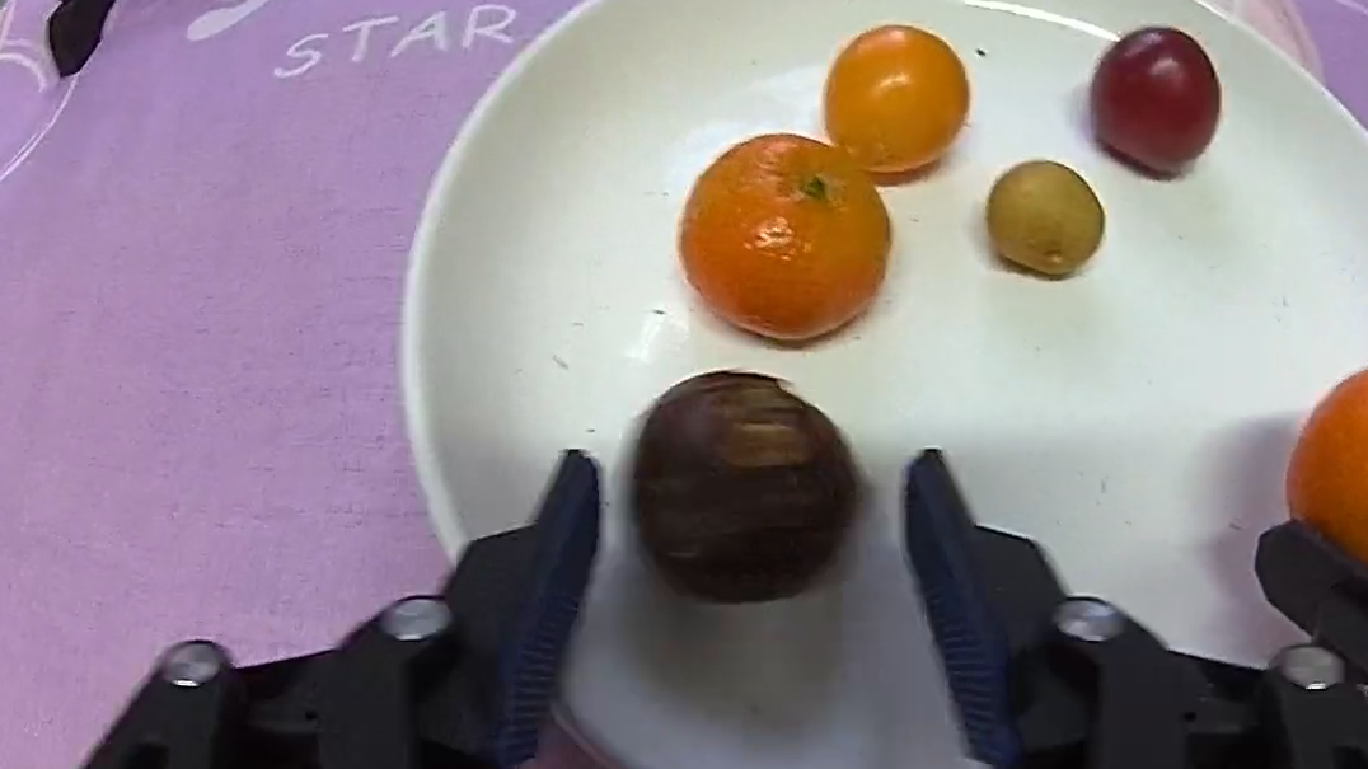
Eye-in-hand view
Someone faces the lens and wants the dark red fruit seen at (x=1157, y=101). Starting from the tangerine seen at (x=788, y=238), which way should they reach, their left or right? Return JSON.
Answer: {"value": "left"}
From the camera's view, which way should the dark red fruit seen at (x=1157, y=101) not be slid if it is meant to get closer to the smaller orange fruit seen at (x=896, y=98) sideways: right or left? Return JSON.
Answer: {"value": "right"}
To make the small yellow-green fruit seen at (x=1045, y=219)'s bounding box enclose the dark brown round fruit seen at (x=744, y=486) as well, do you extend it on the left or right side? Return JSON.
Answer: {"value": "left"}
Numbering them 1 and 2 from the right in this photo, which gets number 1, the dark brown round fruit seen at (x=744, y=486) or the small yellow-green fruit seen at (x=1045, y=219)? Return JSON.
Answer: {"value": "the small yellow-green fruit"}
